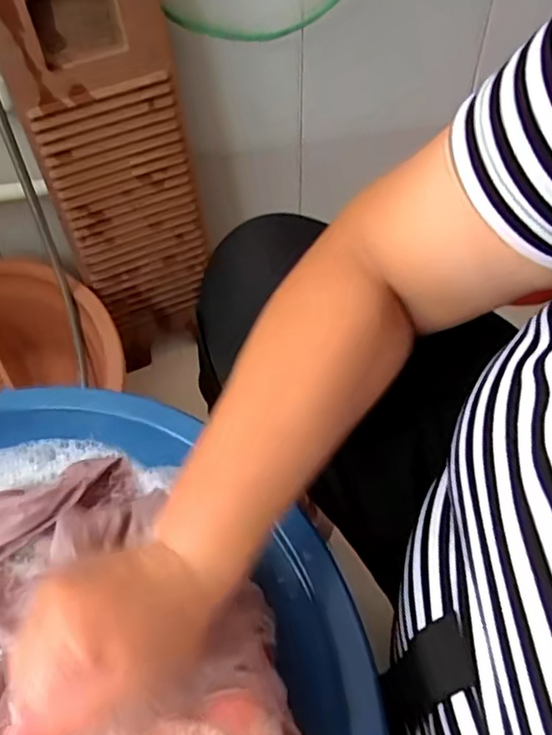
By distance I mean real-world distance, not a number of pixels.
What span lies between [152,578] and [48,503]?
21.6 centimetres

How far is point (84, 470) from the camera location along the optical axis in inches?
19.13

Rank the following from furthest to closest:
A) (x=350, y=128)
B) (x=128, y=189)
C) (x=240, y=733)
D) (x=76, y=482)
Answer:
(x=350, y=128), (x=128, y=189), (x=76, y=482), (x=240, y=733)

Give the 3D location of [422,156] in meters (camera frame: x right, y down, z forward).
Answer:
(0.076, -0.112, 0.316)

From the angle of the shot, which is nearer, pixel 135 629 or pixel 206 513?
pixel 135 629

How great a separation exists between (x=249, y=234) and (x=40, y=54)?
38.7 cm

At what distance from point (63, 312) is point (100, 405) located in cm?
50.6

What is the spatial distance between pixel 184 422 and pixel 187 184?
0.440 m

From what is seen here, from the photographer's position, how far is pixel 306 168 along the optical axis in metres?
0.895

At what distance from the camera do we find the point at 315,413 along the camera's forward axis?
31.2cm

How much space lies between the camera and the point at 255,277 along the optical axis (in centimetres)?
48.1

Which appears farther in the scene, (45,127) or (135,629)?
(45,127)

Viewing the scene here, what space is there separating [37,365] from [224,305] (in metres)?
0.693

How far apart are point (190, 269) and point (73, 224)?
20.0 cm

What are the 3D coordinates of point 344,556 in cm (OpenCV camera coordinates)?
(5.3, 15.0, 50.6)

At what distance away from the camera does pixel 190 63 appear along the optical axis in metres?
0.737

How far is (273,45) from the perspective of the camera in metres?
0.717

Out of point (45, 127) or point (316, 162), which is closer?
point (45, 127)

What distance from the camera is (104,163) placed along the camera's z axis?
73.8 cm

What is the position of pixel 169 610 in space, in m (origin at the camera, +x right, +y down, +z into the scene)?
(-0.050, 0.111, 0.285)

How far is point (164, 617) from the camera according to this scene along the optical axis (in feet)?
0.928

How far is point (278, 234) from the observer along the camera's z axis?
1.552 ft

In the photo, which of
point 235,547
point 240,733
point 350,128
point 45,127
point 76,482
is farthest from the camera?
point 350,128
